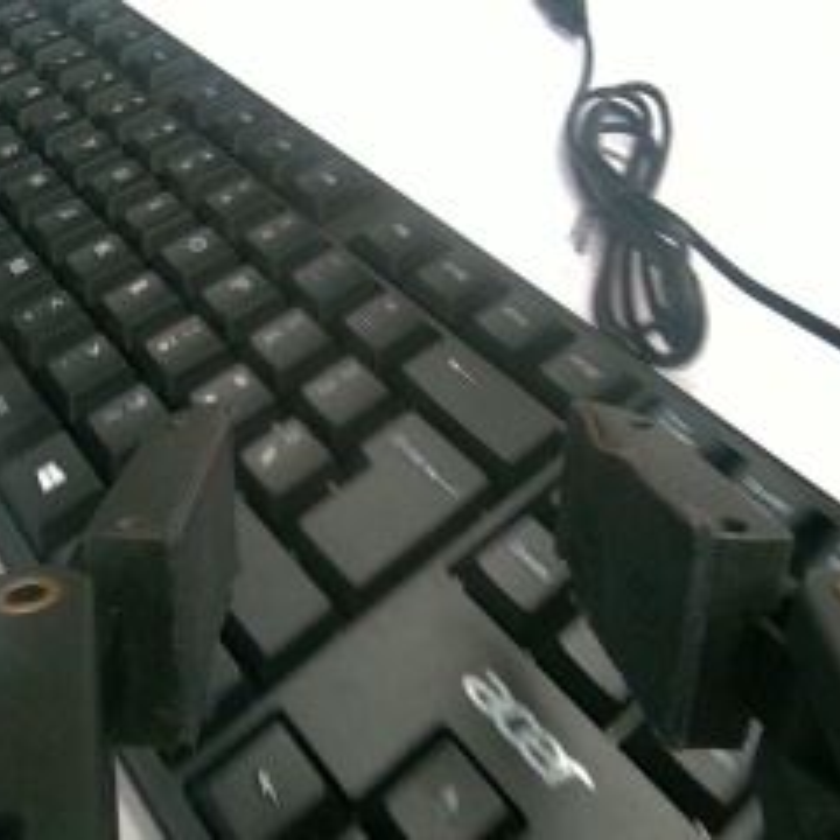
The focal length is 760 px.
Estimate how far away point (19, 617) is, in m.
0.07
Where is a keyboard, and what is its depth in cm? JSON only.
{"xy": [117, 253], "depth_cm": 18.6}
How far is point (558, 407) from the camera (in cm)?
15.5
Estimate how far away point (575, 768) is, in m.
0.12
